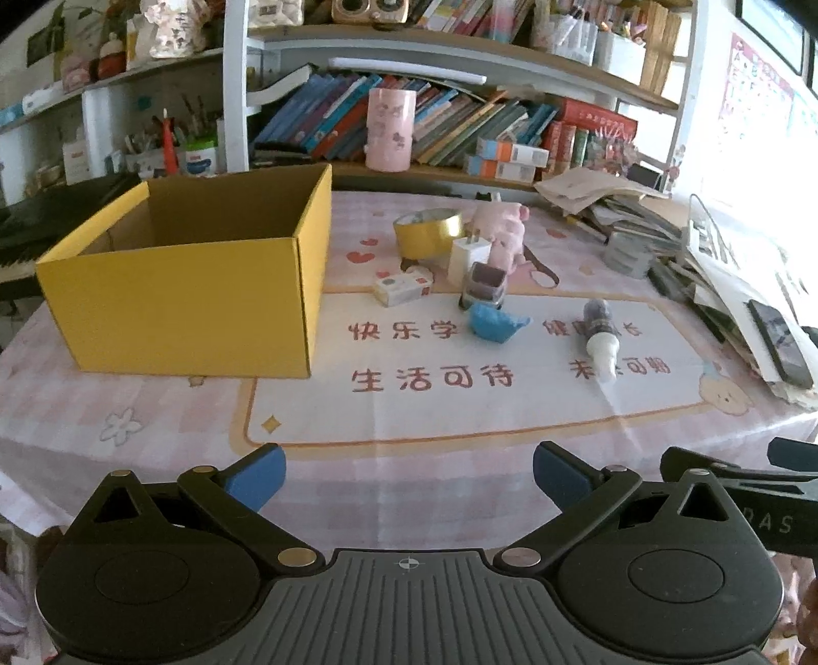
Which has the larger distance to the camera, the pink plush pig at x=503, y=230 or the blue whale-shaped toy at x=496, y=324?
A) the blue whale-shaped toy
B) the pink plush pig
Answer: B
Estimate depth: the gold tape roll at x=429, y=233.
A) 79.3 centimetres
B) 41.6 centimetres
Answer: B
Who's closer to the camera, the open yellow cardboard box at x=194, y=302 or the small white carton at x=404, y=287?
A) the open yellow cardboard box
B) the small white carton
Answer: A
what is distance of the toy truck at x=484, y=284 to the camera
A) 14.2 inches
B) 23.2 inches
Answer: A
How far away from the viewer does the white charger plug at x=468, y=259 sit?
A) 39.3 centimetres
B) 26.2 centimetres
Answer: A
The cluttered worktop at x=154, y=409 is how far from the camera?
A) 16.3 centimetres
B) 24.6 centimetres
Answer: B
